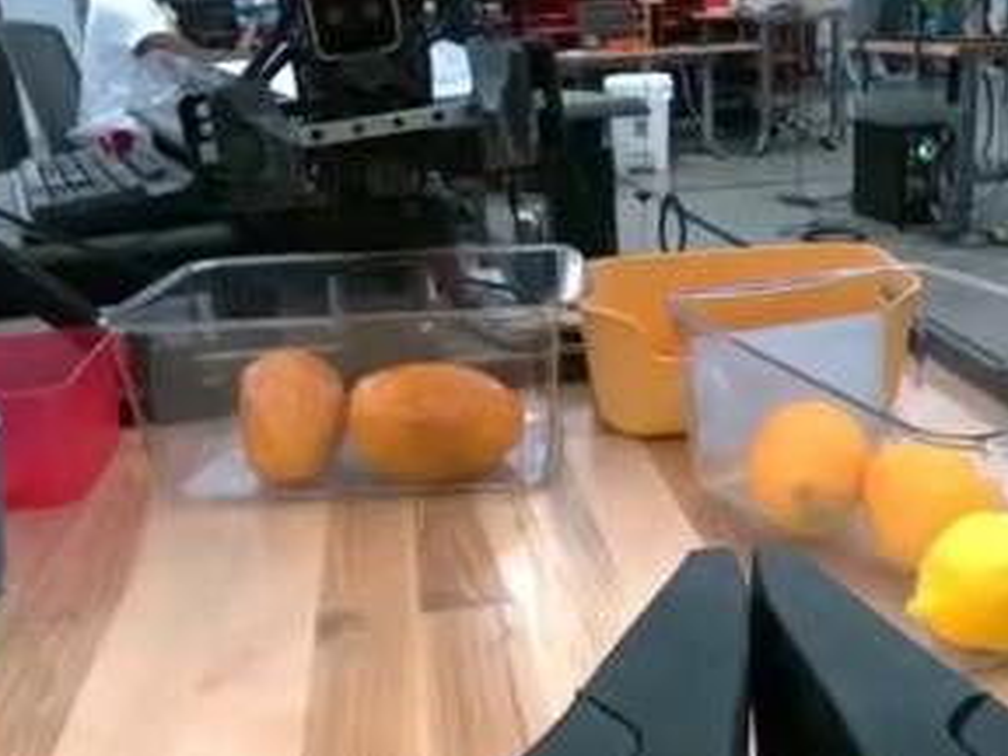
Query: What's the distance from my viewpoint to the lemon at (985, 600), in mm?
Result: 416
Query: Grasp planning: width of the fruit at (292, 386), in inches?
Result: 2.1
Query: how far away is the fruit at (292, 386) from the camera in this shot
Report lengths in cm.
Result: 58.5
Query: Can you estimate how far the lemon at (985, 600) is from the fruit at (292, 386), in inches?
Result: 14.1
